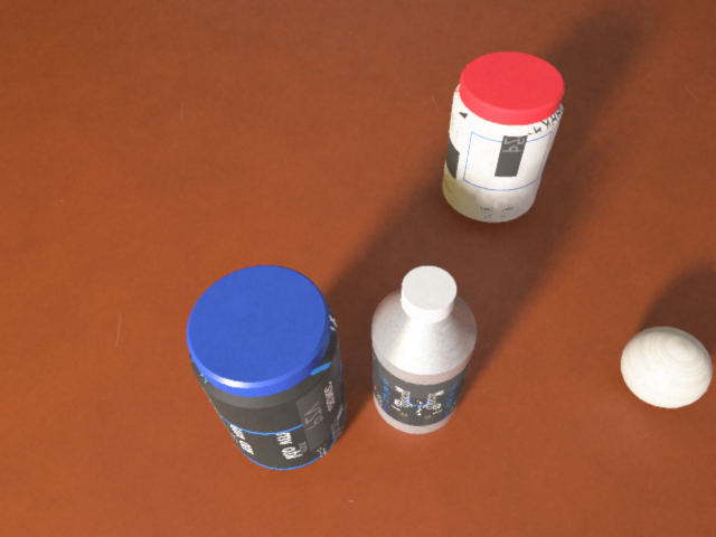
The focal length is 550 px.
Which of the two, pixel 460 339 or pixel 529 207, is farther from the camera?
pixel 529 207

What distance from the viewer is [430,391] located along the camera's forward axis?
0.338 metres

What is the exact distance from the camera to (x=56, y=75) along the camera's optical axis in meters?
0.679

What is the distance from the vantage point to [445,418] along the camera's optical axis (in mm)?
391

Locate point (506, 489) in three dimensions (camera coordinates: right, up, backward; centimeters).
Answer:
(10.0, -14.9, -37.2)

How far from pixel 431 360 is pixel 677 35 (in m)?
0.623

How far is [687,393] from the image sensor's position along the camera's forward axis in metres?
0.367

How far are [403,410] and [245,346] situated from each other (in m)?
0.129

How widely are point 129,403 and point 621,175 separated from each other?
49.4 cm

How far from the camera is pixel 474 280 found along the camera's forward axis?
47.6 cm

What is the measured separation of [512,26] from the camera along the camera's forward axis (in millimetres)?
715

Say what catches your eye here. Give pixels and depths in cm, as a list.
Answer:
- jar [270,364]: 28.5 cm
- ball [666,367]: 36.7 cm
- bottle [421,351]: 31.6 cm

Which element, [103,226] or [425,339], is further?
[103,226]

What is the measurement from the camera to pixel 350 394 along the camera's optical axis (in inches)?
16.41

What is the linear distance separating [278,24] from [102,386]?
52.7 centimetres

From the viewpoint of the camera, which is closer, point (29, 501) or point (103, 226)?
point (29, 501)

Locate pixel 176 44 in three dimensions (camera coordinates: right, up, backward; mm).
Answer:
(-235, 291, -713)

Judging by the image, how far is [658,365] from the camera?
0.369m
